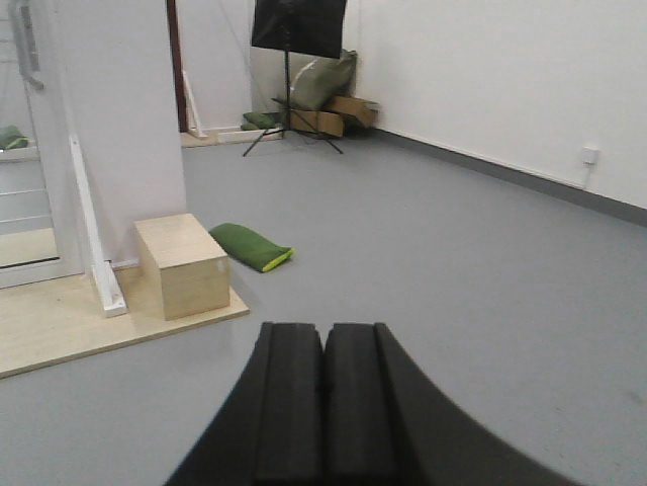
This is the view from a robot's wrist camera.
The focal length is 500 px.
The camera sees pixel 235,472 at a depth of 8 cm.
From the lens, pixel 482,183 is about 330 cm away.
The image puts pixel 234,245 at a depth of 221 cm.
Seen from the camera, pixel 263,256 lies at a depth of 211 cm.
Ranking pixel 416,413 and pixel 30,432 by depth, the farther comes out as pixel 30,432.
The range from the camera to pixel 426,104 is 388 cm.
